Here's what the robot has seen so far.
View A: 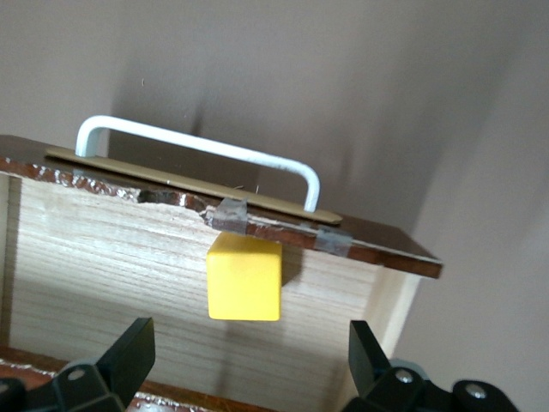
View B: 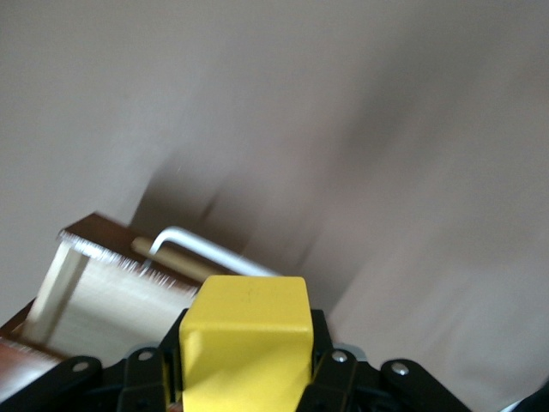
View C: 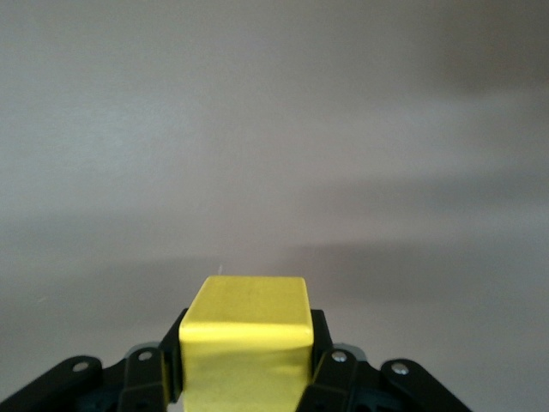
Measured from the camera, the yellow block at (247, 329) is five inches away.
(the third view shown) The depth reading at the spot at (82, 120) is eleven inches.
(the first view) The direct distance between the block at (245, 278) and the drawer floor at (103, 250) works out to five inches.
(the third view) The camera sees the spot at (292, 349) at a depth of five inches.
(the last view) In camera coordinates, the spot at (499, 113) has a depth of eleven inches.
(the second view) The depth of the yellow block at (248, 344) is five inches.
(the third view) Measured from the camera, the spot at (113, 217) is twelve inches away.
